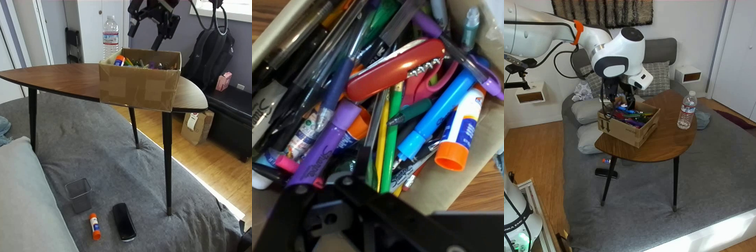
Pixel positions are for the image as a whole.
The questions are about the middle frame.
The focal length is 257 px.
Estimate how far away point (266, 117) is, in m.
0.18
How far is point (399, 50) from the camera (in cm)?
19.5
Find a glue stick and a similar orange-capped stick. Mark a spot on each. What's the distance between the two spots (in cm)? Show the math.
Glue stick: pixel (461, 126), depth ≈ 22.8 cm
Similar orange-capped stick: pixel (358, 126), depth ≈ 21.1 cm
Offset in the image plane ≈ 8.9 cm
Depth offset = 22.8 - 21.1 = 1.7 cm
Total distance = sqrt(offset in the image plane^2 + depth offset^2) = sqrt(8.9^2 + 1.7^2) = 9.1 cm
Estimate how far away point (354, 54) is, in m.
0.19
